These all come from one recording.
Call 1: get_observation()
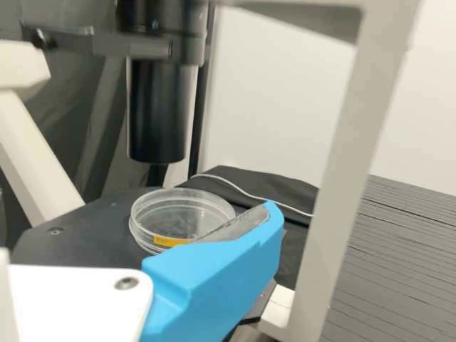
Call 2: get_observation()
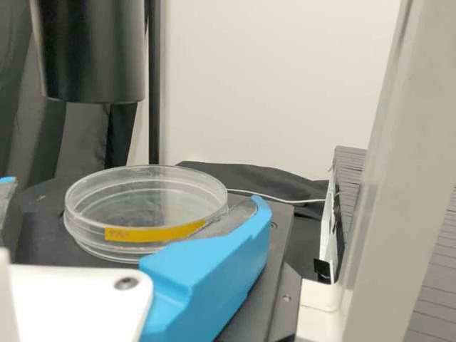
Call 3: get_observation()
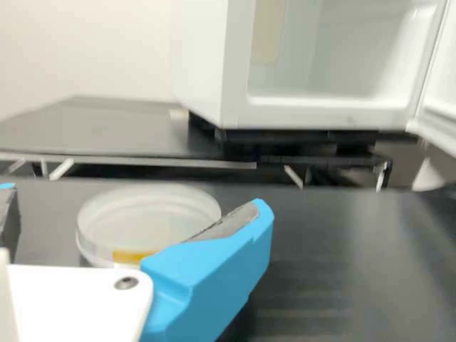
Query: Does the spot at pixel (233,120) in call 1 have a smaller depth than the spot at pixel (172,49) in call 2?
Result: no
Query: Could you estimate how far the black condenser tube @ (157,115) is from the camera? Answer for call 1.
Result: 203 millimeters
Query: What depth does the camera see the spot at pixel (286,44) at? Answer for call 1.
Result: 806 millimeters
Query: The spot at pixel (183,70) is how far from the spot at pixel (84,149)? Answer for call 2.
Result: 340 millimeters
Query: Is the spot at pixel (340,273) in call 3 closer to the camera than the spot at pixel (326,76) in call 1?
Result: yes
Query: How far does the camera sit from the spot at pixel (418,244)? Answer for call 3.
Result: 207 millimeters
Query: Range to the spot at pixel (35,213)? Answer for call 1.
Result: 274 millimeters
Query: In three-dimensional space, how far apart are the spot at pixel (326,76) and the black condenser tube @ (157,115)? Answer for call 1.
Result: 674 millimeters
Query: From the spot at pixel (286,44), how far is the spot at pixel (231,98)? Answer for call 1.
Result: 202 millimeters
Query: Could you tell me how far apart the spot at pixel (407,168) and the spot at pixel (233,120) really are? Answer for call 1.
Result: 456 millimeters
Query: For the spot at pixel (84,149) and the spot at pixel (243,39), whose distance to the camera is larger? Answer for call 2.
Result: the spot at pixel (84,149)
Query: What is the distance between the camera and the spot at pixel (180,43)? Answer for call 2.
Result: 771 millimeters
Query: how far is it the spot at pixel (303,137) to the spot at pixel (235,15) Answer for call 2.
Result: 314 millimeters
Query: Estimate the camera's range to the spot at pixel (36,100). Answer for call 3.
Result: 988 millimeters
